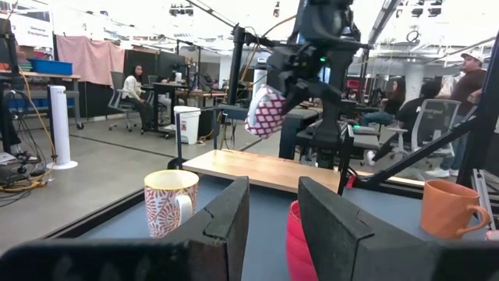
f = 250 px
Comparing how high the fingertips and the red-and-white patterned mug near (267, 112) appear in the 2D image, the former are lower.
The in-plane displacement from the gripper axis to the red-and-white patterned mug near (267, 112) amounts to 0.8 in to the right and 2.5 in down.
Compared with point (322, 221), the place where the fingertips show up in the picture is higher.
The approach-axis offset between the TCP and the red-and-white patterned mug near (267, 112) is 16.7 in.
